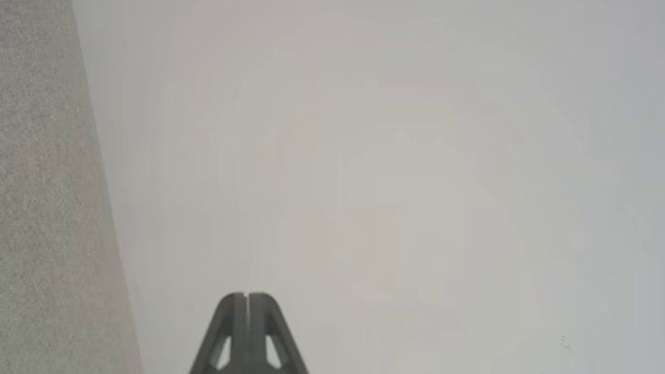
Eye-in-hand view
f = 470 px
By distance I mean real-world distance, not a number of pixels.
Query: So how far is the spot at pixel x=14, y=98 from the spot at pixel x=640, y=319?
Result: 28.5 in
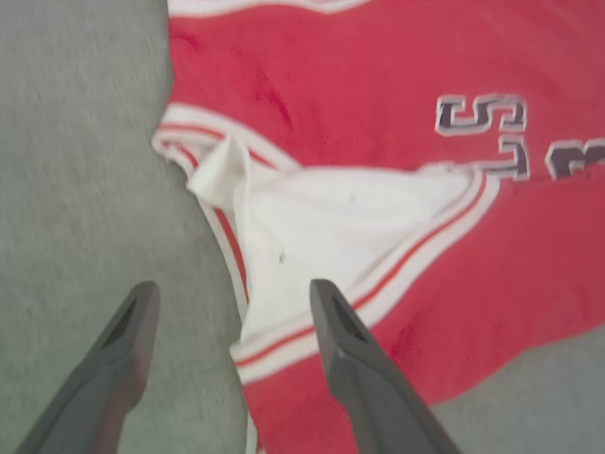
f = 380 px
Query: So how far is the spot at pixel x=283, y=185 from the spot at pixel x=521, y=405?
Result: 7.0 in
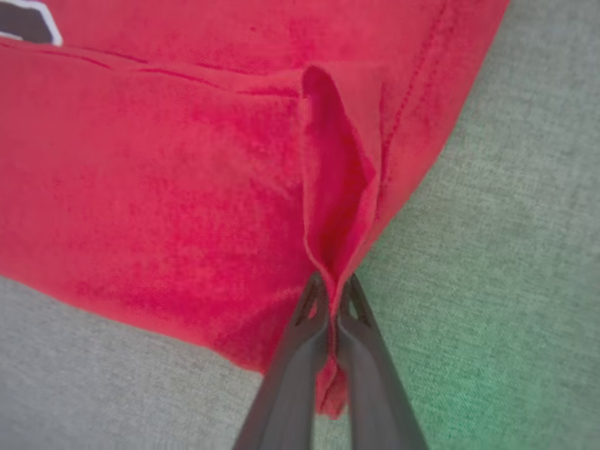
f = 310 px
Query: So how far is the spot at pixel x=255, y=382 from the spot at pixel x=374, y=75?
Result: 4.1 in
